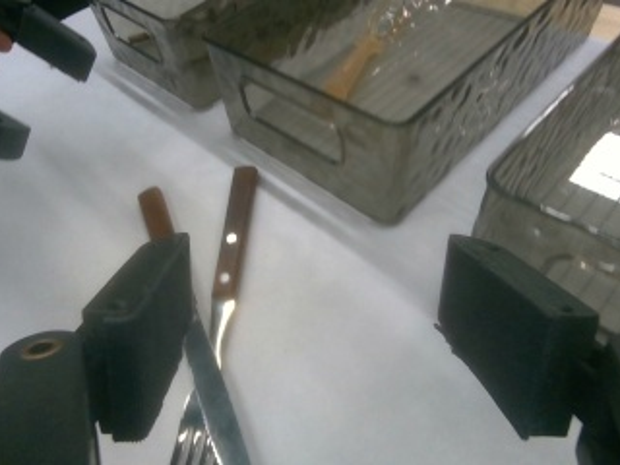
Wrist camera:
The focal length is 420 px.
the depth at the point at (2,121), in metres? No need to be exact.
0.17 metres.

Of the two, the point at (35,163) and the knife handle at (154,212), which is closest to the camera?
It looks like the knife handle at (154,212) is nearer.

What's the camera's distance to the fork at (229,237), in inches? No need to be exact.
10 inches, roughly.

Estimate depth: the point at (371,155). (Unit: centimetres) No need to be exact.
22 centimetres, roughly.

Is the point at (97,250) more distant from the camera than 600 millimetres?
no

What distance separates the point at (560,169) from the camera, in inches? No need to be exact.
About 11 inches from the camera.

